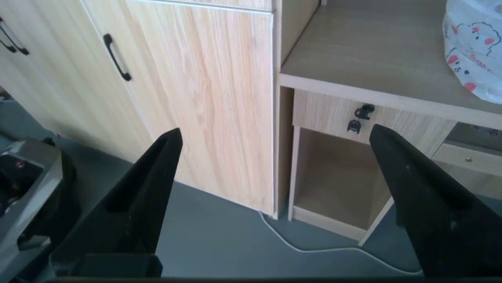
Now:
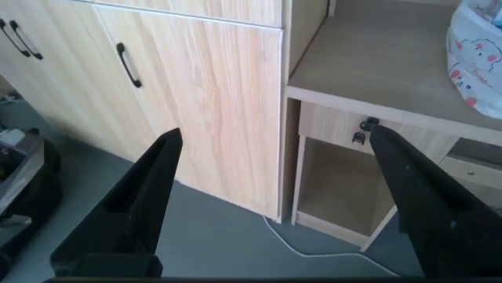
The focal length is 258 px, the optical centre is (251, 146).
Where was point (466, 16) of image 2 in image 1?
[461, 1]
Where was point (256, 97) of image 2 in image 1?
[249, 86]
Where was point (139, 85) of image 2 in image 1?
[128, 78]
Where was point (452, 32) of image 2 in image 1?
[448, 17]
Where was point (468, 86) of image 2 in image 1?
[466, 72]
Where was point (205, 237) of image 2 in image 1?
[200, 234]
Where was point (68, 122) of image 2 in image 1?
[59, 120]
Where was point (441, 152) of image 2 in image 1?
[438, 138]
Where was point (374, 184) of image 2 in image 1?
[371, 177]
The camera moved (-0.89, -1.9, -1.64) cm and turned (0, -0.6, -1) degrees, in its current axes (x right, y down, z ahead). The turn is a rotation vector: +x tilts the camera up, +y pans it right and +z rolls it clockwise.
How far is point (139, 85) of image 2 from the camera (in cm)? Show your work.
In image 1: (128, 78)
Lens distortion: small
Without the rotation = (128, 78) rotated by (0, 0.6, 1) degrees = (132, 76)
Shift in y = 76 − 85 = -9 px, too small to triangulate
Depth ≈ 68.0 cm
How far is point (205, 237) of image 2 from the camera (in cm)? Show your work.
In image 1: (200, 234)
Lens distortion: small
Without the rotation = (200, 234) rotated by (0, 0.6, 1) degrees = (201, 233)
Shift in x = 201 − 205 = -4 px, too small to triangulate
Depth ≈ 100.9 cm
